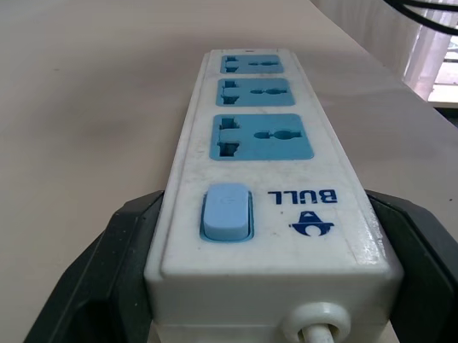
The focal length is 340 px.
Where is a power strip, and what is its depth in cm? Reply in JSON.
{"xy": [269, 248], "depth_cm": 7.7}
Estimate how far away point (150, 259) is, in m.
0.076
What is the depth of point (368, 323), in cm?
8.0
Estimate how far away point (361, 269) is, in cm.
7.1
